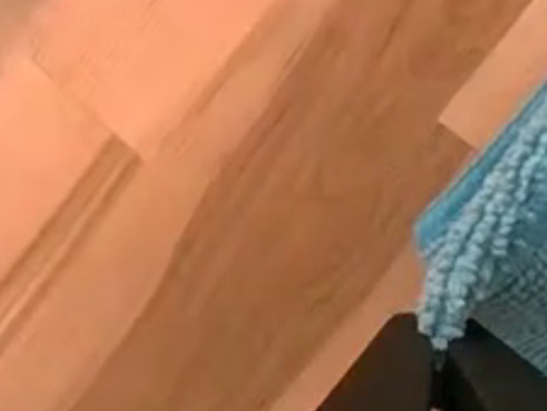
From the viewpoint of this photo, the surface at (334, 132) is 16.4 cm away.
Between the surface at (499, 353) and the surface at (324, 334), the one that lies farther from the camera is the surface at (324, 334).
From the viewpoint of this photo, the surface at (168, 290) is 17.5 cm away.
The direct distance between the surface at (324, 334) and the surface at (314, 383) works out to 1.0 cm.
Going straight from the surface at (132, 339) to the surface at (499, 353) covers 10.6 cm.
The z-distance from the camera to the surface at (132, 339) is 17.7 cm.
The surface at (314, 383) sits 16.3 cm from the camera.
The 3D distance between the surface at (334, 132) and the surface at (168, 290) comes to 5.0 cm.
